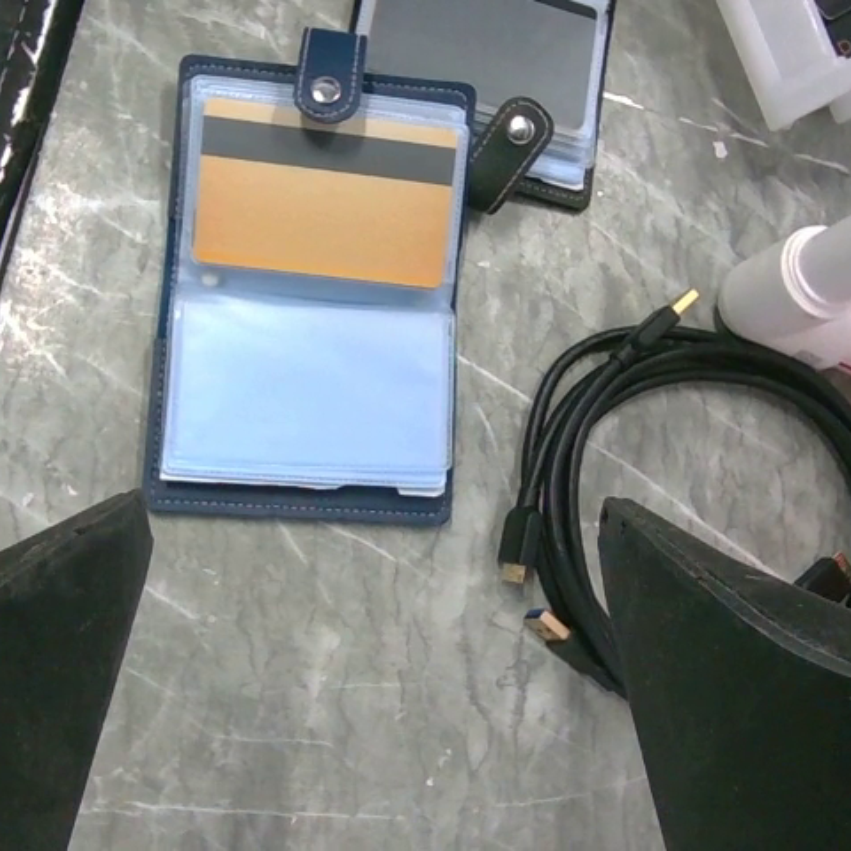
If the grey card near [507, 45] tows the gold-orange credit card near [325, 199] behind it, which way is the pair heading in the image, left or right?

right

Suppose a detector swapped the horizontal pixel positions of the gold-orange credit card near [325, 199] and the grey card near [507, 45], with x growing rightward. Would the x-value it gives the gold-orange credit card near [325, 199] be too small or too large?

too large

